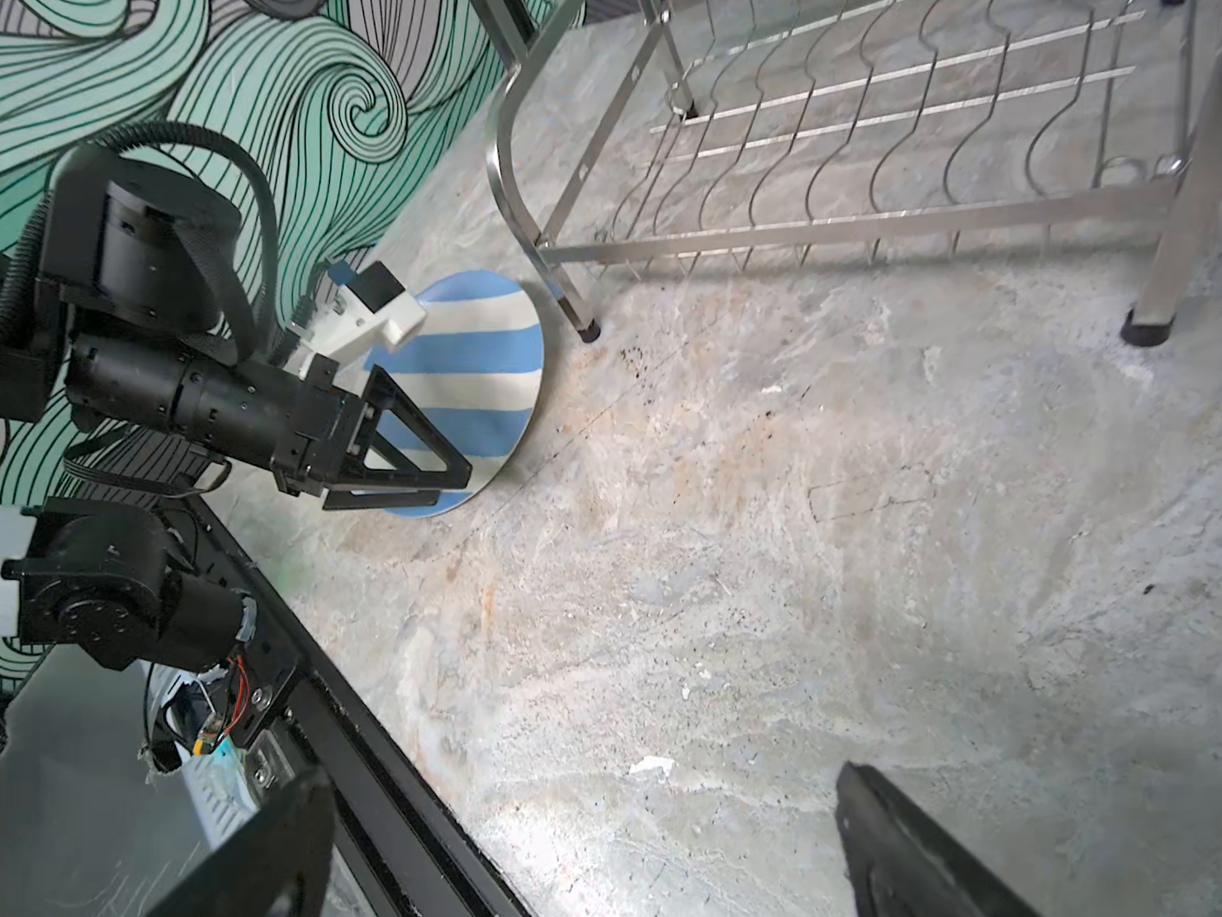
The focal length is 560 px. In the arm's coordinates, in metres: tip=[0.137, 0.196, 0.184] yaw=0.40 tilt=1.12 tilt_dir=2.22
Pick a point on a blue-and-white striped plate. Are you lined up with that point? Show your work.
Blue-and-white striped plate: at (468, 368)
Where the gripper would land if it went straight down: (777, 843)
Gap right in the image: about -0.189 m
Gap up in the image: about 0.326 m
Image right, in the arm's axes = (cos(yaw), sin(yaw)) = (cos(0.40), sin(0.40)) = (0.921, 0.389)
Image up, in the arm's axes = (-sin(yaw), cos(yaw)) = (-0.389, 0.921)
Move = gap right * image right + gap up * image up = -0.189 * (0.921, 0.389) + 0.326 * (-0.389, 0.921) = (-0.301, 0.227) m
Goal = tip + move = (0.137, 0.196) + (-0.301, 0.227) = (-0.164, 0.423) m
Distance to move = sqrt((-0.301)^2 + 0.227^2) = 0.377 m
Lined up (within 0.02 m)? 0.377 >= 0.02, so no
